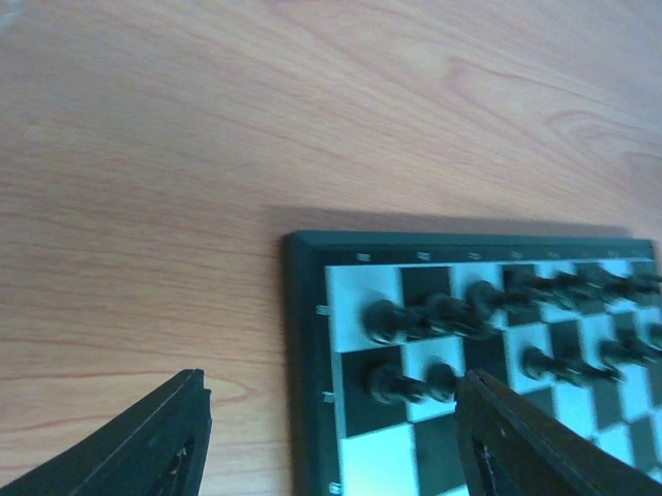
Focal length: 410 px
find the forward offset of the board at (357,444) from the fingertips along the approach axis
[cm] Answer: 3.4
